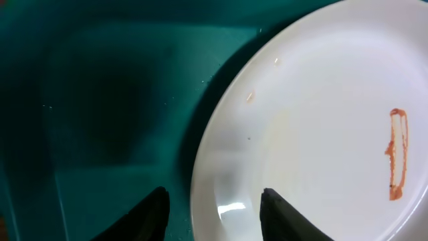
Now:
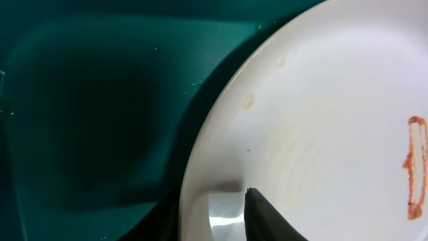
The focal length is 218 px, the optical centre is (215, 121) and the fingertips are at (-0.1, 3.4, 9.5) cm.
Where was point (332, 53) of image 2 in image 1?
[323, 54]
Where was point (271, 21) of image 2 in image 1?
[271, 25]
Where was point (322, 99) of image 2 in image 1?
[314, 94]
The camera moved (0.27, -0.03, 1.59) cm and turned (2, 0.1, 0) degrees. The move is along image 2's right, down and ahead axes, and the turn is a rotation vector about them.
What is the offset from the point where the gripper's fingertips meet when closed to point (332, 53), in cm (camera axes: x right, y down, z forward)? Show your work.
Match in image 1: (323, 54)
Lens distortion: small
With the camera's turn undone = (323, 54) rotated by (-2, -0.1, 0) degrees = (321, 62)
Disparity in x = 321 - 332 = -11 px
Pixels from centre = 321 - 215 = 106 px
Depth = (focal length * move right - pixels from centre * move ahead) / disparity = (218 * 0.27 - 106 * 1.59) / (-11) = (58.86 - 168.54) / (-11) = -109.68 / (-11) = 10.0 cm
Right of the camera = (x - centre x) * depth / focal length = (332 - 215) * 10.0 / 218 = 5.4 cm
Down from the camera = (y - centre y) * depth / focal length = (53 - 121) * 10.0 / 218 = -3.1 cm
Offset = (right, down, depth) - fingertips = (5.4, -3.1, 10.0) - (-0.1, 3.4, 9.5) = (5.5, -6.5, 0.5) cm
Would closing now pinch that exact spot? no
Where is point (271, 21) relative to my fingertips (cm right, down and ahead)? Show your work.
Match in image 1: (271, 25)
Lens distortion: small
With the camera's turn undone = (271, 25) rotated by (-2, -0.1, 0) degrees = (270, 34)
Disparity in y = 34 - 21 = 13 px
Pixels from centre = 34 - 121 = -87 px
Depth = (focal length * move down - pixels from centre * move ahead) / disparity = (218 * (-0.03) - (-87) * 1.59) / 13 = (-6.54 - (-138.33)) / 13 = 131.79 / 13 = 10.1 cm
Right of the camera = (x - centre x) * depth / focal length = (271 - 215) * 10.1 / 218 = 2.6 cm
Down from the camera = (y - centre y) * depth / focal length = (21 - 121) * 10.1 / 218 = -4.6 cm
Offset = (right, down, depth) - fingertips = (2.6, -4.6, 10.1) - (-0.1, 3.4, 9.5) = (2.7, -8.0, 0.6) cm
Would closing now pinch that exact spot? no
